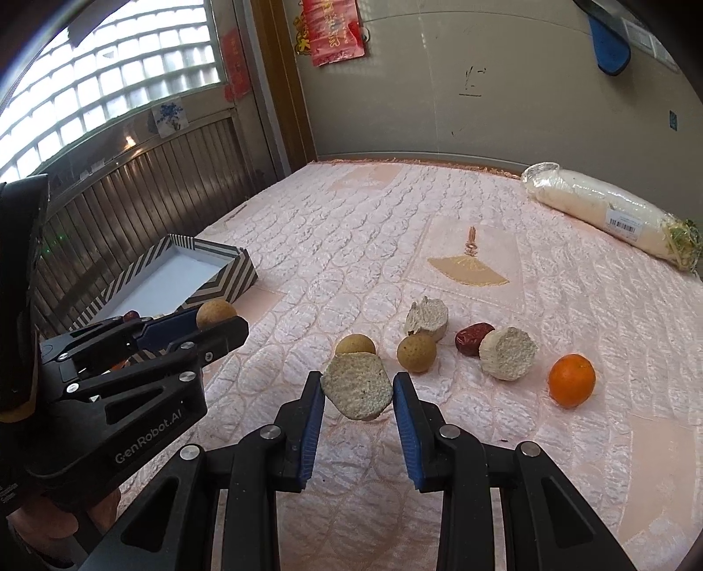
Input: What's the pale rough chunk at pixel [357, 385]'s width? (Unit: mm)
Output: Approximately 26 mm
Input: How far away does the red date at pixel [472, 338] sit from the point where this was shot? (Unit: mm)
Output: Approximately 155 mm
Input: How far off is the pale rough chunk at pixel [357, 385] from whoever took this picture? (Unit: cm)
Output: Approximately 11.0 cm
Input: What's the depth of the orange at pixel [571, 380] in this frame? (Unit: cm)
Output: Approximately 11.2 cm
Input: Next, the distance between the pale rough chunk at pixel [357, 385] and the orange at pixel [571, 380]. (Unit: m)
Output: Approximately 0.122 m
